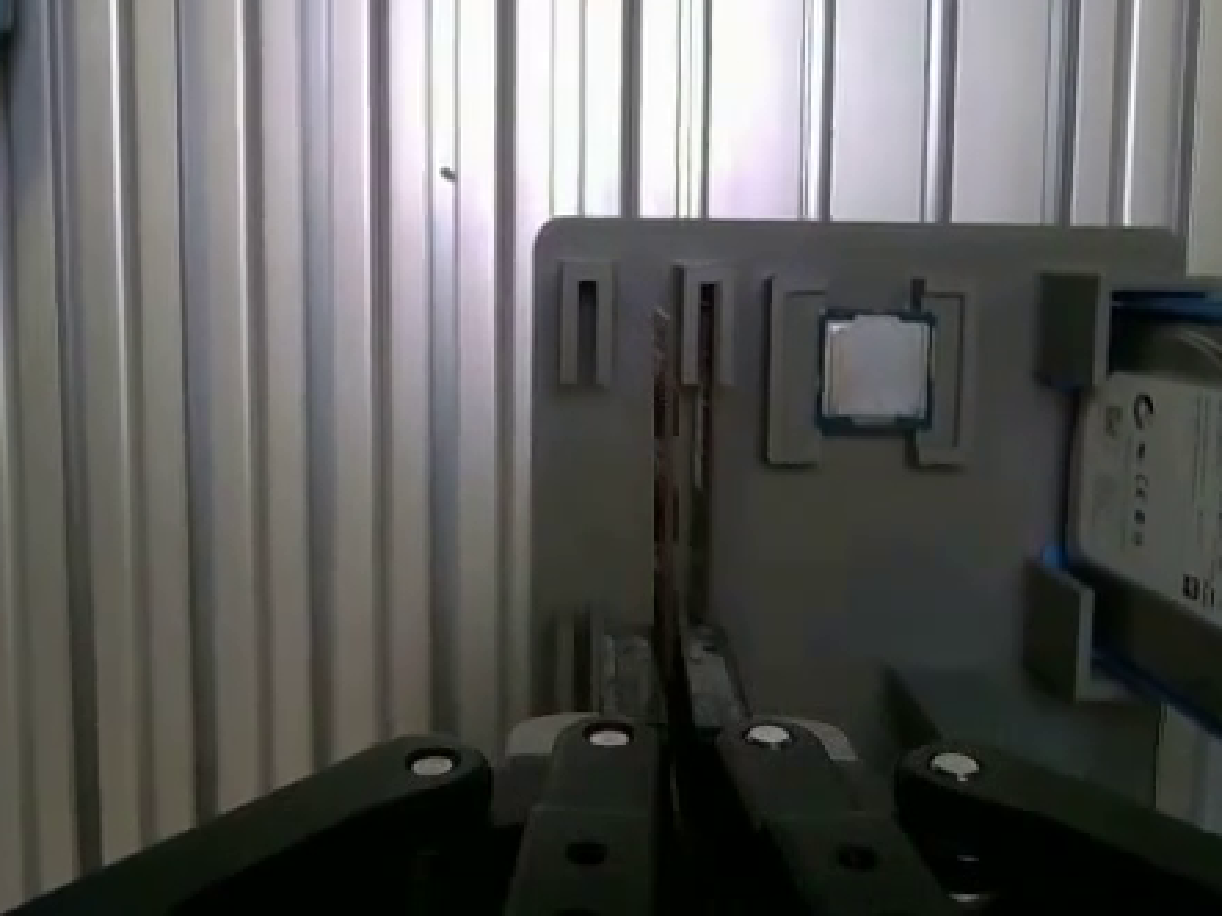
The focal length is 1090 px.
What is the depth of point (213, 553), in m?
0.355
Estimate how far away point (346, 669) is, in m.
0.358
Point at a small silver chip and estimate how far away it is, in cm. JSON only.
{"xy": [873, 354], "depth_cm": 33.4}
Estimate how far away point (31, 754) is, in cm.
36.3
